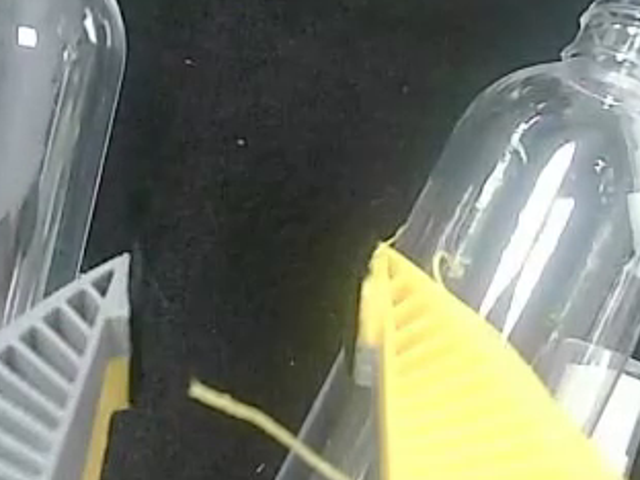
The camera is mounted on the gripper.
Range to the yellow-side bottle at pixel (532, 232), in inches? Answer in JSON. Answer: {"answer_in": 5.8}
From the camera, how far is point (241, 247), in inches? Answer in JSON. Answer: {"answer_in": 6.8}
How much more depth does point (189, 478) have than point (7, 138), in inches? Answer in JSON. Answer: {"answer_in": 1.6}
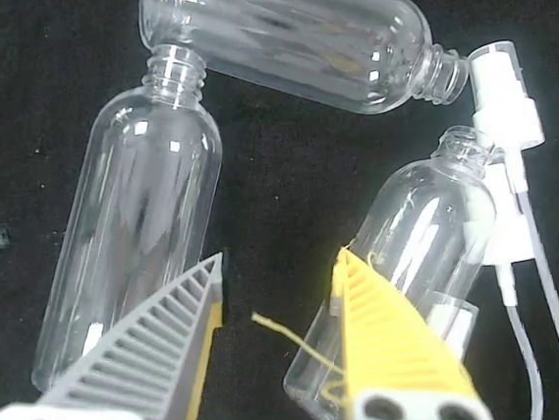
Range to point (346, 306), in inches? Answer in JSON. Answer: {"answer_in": 4.4}
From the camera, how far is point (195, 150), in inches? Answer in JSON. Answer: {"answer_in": 5.4}
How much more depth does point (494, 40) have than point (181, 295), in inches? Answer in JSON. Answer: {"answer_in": 3.0}
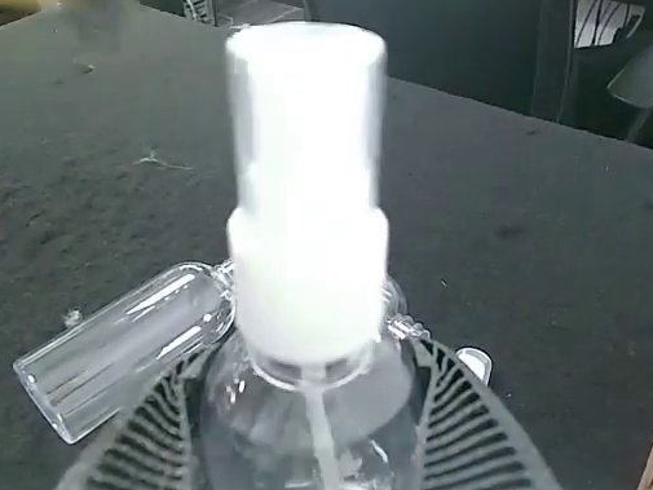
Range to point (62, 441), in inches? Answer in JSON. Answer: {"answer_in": 10.2}
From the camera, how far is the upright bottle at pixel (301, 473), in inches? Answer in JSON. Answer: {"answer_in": 4.2}
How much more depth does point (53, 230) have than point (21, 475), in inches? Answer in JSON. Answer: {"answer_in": 4.7}
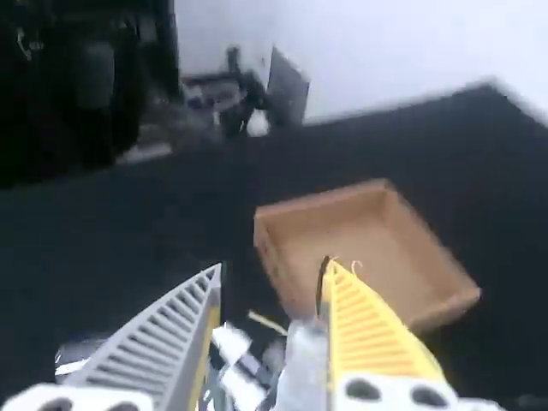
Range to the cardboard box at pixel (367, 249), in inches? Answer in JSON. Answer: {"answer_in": 17.5}
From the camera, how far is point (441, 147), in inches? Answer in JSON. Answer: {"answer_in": 22.7}
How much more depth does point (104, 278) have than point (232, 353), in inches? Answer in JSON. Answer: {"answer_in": 2.7}
